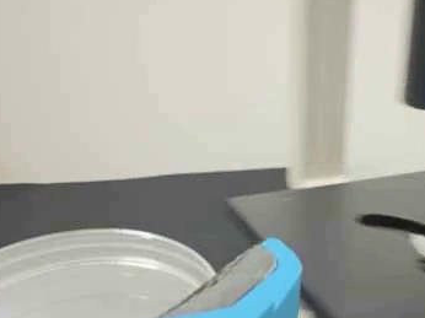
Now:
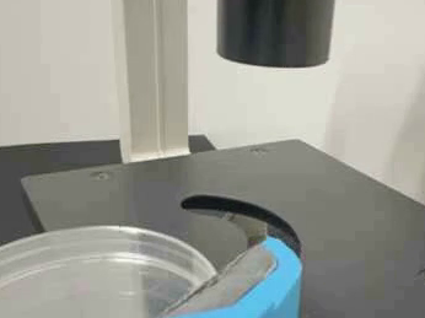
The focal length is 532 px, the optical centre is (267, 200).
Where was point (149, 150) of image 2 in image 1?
[315, 177]
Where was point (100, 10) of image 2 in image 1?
[240, 56]
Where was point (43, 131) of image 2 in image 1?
[189, 162]
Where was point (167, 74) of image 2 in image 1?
[331, 116]
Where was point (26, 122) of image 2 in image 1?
[176, 154]
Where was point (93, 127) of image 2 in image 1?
[230, 157]
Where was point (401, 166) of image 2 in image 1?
out of view
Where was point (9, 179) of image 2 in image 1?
[166, 204]
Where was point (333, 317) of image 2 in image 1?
out of view
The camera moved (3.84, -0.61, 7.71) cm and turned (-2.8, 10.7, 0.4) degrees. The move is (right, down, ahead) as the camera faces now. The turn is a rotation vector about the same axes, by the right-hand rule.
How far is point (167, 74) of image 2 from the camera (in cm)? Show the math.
Same point in image 1: (331, 116)
Lens distortion: small
Corrected for the turn = (331, 116) rotated by (2.8, -10.7, -0.4) degrees = (231, 89)
Disparity in x = 231 - 167 = 64 px
Pixels from centre = 231 - 267 = -36 px
Depth = (focal length * move right - pixels from centre * move ahead) / disparity = (532 * 3.84 - (-36) * 7.71) / 64 = (2042.88 - (-277.56)) / 64 = 2320.44 / 64 = 36.3 cm
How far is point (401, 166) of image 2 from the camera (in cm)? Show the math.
Same point in image 1: out of view, so can't triangulate
Depth by eye ~ 44.1 cm
